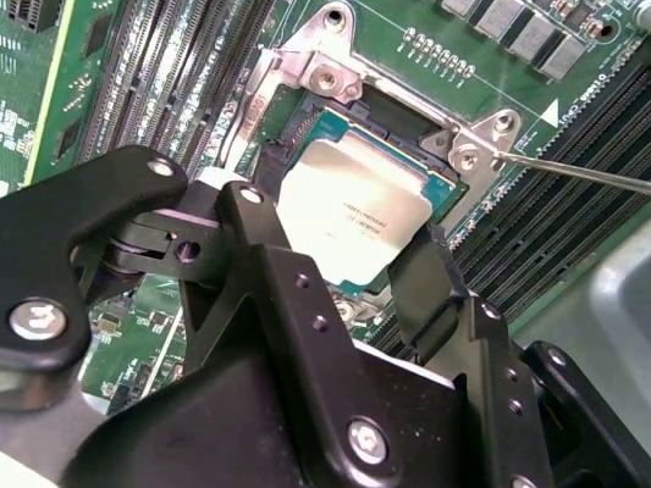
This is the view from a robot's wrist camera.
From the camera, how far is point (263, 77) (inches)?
5 in
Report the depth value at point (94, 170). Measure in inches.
4 in
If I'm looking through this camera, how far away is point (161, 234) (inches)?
4 in
